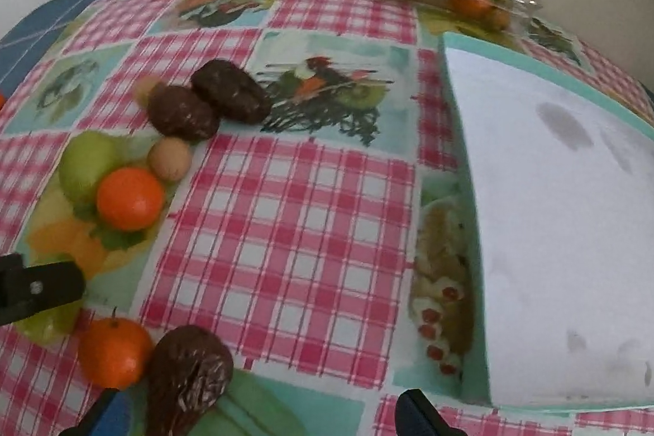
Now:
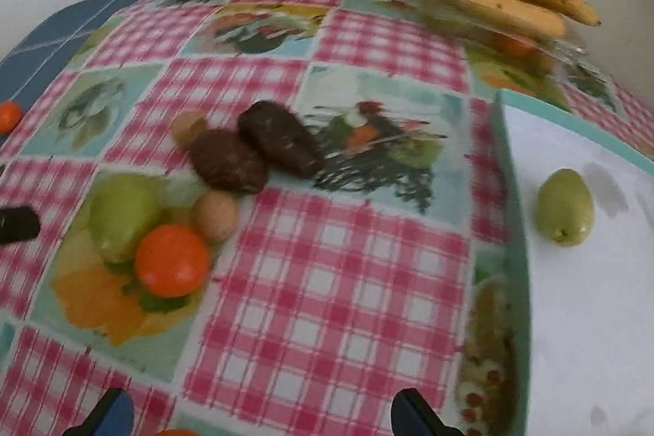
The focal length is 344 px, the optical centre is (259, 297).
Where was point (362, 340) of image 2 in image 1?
[308, 258]
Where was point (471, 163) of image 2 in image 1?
[417, 103]
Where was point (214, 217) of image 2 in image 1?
[168, 159]
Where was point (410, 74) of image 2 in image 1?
[358, 32]
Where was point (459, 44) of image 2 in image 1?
[413, 7]
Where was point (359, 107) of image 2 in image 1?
[308, 62]
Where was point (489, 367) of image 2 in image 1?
[445, 284]
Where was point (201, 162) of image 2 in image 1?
[156, 114]
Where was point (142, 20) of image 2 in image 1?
[114, 8]
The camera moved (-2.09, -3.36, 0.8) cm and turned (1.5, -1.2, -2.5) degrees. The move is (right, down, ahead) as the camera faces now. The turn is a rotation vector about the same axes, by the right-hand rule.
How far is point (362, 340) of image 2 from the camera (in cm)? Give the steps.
Match in image 1: (308, 258)
Lens distortion: small
With the camera's turn undone = (308, 258) rotated by (-1.5, 1.2, 2.5) degrees = (317, 269)
Disparity in y = 269 - 340 = -71 px
Pixels from centre = 269 - 297 = -28 px
Depth = (focal length * move down - pixels from centre * move ahead) / disparity = (344 * (-3.36) - (-28) * 0.8) / (-71) = (-1155.84 - (-22.4)) / (-71) = -1133.44 / (-71) = 16.0 cm
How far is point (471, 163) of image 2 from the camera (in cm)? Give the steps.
Match in image 1: (417, 103)
Lens distortion: too large to triangulate
Depth ≈ 17.6 cm
